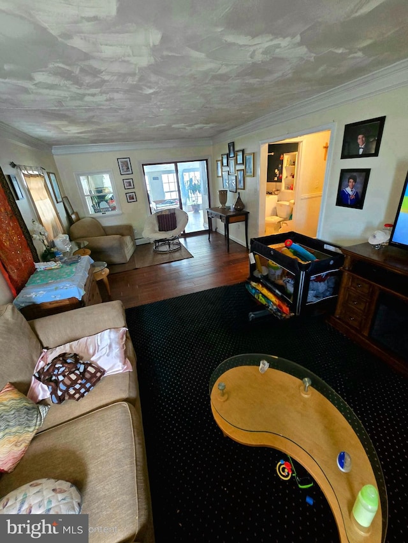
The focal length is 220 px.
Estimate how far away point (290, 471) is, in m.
1.212
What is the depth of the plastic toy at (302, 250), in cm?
250.3
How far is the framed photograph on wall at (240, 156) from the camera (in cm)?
412.5
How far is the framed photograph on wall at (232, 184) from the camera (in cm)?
461.1
